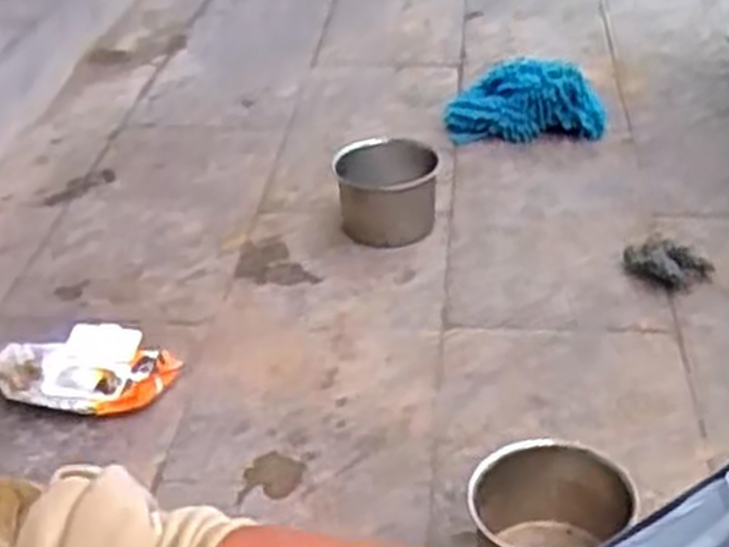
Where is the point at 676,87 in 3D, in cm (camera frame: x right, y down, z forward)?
(60.3, -36.0, 210.2)

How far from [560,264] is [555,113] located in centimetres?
43.1

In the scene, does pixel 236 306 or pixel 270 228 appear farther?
pixel 270 228

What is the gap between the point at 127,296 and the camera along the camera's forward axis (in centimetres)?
147.0

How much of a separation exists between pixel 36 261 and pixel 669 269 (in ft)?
2.88

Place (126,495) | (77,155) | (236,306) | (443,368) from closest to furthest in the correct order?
(126,495) < (443,368) < (236,306) < (77,155)

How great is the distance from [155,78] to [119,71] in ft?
0.26

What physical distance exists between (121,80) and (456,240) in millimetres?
857

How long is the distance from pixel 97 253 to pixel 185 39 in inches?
29.91

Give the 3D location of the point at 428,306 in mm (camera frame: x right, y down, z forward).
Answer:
(82, 43, 1414)

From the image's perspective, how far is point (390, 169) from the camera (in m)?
1.57

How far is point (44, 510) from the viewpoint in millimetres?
285

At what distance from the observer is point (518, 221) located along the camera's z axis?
164.1 centimetres

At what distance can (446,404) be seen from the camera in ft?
4.10

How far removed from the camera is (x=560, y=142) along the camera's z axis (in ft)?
6.02

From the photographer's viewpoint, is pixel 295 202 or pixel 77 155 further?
pixel 77 155

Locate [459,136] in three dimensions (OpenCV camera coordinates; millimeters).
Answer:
(165, -237, 1891)

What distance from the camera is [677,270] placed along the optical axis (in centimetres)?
145.7

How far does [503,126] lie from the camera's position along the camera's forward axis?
1.86m

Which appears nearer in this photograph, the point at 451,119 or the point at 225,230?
the point at 225,230

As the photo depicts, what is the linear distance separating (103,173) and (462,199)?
0.58m

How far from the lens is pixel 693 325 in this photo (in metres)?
1.43

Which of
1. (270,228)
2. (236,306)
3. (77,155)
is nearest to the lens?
(236,306)
